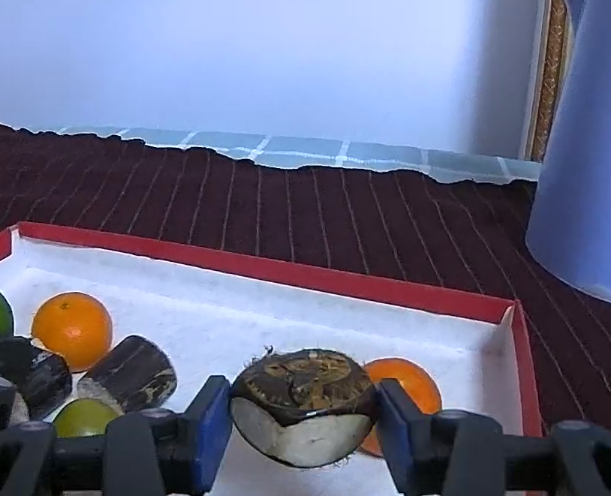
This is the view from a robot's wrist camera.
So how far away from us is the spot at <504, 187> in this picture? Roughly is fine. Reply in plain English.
The spot at <504, 187> sits about 52 cm away.
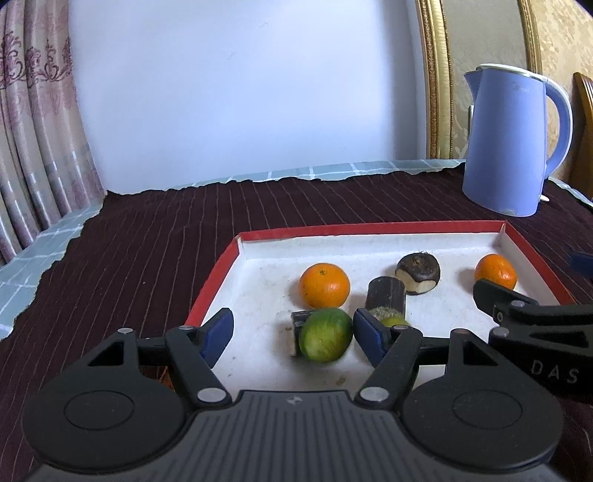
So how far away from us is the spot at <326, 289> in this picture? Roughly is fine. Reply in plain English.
The spot at <326, 289> sits about 22 cm away.
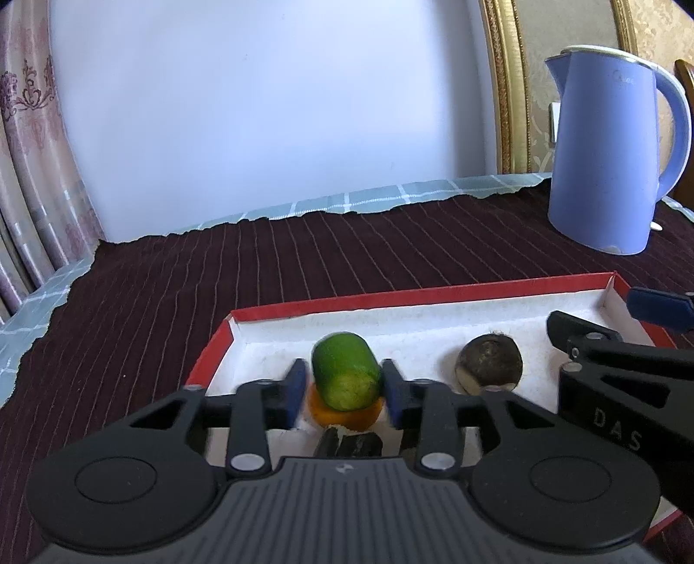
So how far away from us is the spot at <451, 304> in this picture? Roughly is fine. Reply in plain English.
The spot at <451, 304> sits about 22 cm away.
